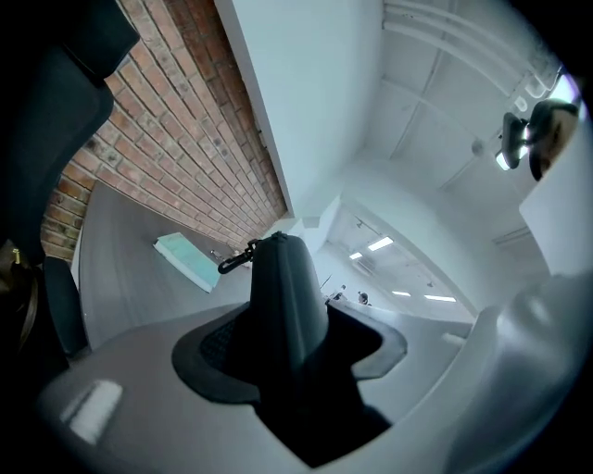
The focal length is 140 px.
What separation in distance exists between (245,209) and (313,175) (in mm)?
733

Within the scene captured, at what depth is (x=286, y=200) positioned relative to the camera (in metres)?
1.329

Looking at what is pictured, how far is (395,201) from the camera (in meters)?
1.632

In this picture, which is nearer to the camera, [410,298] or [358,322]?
[358,322]

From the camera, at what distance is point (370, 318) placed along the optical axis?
75 millimetres

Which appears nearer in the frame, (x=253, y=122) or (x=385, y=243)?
(x=253, y=122)

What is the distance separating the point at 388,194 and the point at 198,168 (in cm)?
209.9

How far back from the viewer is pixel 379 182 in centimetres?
173.4

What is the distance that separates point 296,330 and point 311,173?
1.337 metres

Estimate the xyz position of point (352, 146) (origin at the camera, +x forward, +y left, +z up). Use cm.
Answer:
(159.1, -78.9, 116.1)

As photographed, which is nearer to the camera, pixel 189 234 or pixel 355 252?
pixel 189 234

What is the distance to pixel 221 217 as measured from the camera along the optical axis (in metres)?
0.895

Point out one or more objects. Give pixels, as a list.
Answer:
- glasses case (283, 296)
- small black clip (238, 259)

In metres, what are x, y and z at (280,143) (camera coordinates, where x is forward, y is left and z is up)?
(0.698, 0.070, 0.504)

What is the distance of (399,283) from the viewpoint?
475.5cm

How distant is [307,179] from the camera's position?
4.077 ft

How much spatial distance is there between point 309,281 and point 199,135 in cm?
71.3
